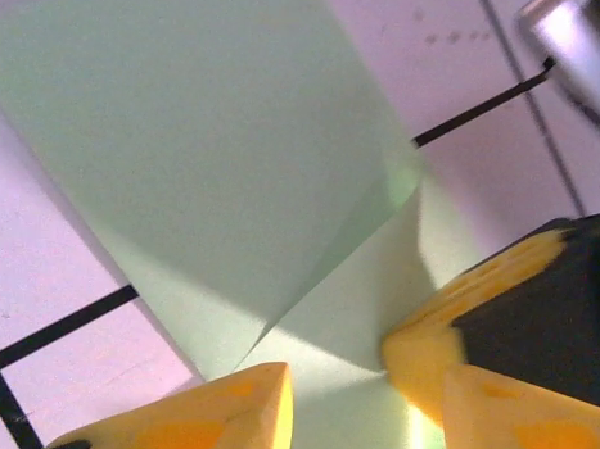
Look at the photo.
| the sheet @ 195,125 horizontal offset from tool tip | 5 cm left |
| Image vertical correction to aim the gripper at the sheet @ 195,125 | up |
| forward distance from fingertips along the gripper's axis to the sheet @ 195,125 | 7 cm |
